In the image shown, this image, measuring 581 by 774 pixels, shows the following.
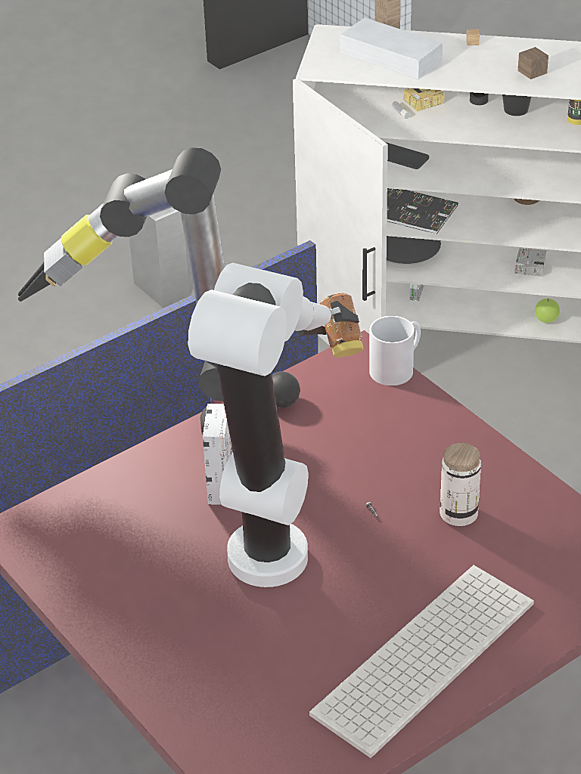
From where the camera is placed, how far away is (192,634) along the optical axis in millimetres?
2913

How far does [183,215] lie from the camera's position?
9.759ft

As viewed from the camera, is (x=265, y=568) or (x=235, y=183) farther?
(x=235, y=183)

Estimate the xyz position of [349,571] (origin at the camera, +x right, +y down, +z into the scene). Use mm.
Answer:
(105, 326, 3017)

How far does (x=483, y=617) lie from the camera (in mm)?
2901

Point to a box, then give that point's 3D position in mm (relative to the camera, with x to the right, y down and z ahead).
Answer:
[215, 449], at (-134, 112, 3065)

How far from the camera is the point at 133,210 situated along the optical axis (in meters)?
3.056

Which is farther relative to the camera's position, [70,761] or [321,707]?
[70,761]

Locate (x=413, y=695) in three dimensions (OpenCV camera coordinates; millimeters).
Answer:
(200, 503, 2776)

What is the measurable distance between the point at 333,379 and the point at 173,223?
1.297m

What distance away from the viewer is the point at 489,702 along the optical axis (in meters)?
2.783

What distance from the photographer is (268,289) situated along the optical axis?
277.5 cm

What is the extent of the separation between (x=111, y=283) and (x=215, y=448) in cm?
184.4

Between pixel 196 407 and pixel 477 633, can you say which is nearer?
pixel 477 633

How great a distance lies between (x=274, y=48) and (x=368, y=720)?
352.8cm

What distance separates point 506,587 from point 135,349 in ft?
3.028

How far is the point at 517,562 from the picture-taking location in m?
3.022

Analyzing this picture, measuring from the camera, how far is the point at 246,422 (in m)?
2.735
